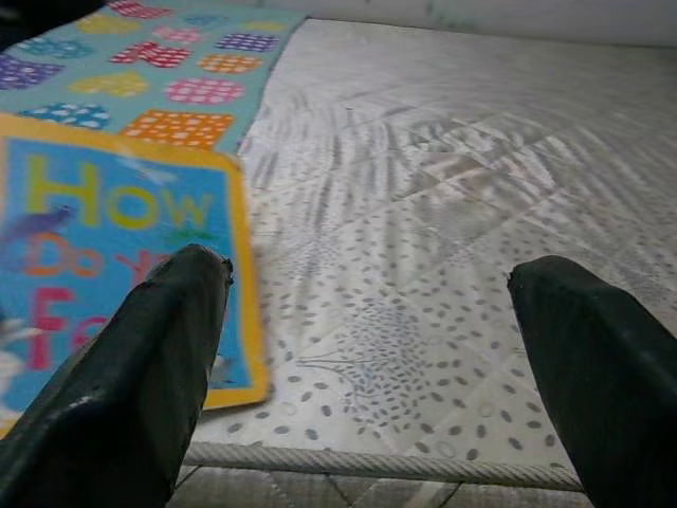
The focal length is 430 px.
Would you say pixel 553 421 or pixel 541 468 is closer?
pixel 553 421

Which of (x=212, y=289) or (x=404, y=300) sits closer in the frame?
(x=212, y=289)

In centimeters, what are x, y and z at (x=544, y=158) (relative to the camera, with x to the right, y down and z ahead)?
(28.0, -12.5, 59.5)

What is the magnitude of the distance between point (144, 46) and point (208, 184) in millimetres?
709

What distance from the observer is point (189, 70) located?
30.71 inches

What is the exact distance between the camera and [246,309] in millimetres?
311

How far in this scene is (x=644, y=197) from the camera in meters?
0.526

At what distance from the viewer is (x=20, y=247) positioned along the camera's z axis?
0.251 metres

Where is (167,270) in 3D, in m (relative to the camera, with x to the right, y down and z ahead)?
(-0.032, 0.004, 0.081)

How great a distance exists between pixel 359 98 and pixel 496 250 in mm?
428

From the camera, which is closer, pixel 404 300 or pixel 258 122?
pixel 404 300

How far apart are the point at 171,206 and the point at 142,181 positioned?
0.027 m

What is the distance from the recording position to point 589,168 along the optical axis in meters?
0.578

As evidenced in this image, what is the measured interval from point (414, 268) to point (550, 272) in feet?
0.972

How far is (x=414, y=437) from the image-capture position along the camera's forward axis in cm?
25.6

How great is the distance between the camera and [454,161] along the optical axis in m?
0.563

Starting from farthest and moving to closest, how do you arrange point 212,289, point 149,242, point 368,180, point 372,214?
point 368,180
point 372,214
point 149,242
point 212,289

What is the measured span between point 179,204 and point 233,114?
371 mm

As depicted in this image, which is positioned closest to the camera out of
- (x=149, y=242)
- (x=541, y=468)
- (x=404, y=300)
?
(x=541, y=468)

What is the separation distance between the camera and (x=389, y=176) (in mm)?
519

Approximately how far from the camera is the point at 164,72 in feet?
2.507

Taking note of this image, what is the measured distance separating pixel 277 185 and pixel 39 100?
42.8 centimetres

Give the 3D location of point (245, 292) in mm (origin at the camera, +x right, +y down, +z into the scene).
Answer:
(-70, 32, 319)
